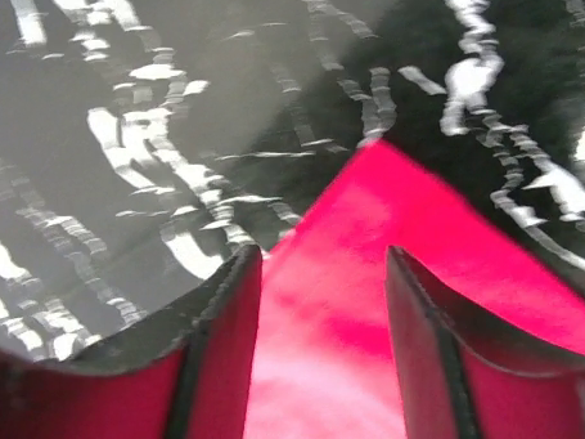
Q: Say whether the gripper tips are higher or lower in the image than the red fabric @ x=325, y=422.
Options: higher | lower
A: higher
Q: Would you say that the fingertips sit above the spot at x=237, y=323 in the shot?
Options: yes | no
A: yes
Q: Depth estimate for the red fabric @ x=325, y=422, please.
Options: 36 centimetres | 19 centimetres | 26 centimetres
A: 19 centimetres
